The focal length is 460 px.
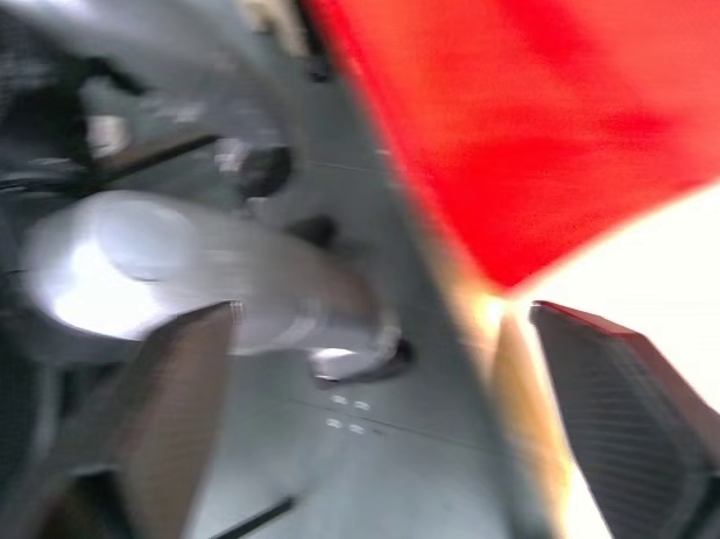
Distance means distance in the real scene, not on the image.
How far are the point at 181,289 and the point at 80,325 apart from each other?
2.11 inches

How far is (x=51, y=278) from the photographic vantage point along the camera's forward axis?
0.749ft

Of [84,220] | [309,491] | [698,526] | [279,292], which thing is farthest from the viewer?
[309,491]

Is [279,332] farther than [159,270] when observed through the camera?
Yes

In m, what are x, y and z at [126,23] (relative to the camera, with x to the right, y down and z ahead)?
(-0.199, -0.210, 0.385)

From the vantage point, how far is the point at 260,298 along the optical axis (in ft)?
1.01

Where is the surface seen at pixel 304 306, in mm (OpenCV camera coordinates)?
(-42, 28, 351)

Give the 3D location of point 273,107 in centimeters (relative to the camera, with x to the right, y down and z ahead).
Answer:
(-10.6, -19.8, 55.5)

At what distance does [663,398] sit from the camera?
66mm

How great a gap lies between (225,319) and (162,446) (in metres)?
0.04

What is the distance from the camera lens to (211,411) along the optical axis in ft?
0.29

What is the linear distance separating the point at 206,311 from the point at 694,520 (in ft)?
0.28

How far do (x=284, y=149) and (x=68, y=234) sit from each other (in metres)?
0.43

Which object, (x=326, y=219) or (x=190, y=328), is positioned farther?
(x=326, y=219)

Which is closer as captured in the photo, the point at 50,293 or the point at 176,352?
the point at 176,352

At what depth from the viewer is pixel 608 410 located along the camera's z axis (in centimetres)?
7.5

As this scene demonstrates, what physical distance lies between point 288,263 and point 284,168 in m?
0.35

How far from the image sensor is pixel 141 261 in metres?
0.24

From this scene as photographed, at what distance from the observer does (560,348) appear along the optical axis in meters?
0.09

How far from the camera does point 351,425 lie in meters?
0.82

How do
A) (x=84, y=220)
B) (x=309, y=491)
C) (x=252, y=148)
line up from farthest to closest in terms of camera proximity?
(x=309, y=491)
(x=252, y=148)
(x=84, y=220)

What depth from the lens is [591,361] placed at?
0.08 metres

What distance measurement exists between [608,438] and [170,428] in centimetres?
7.0
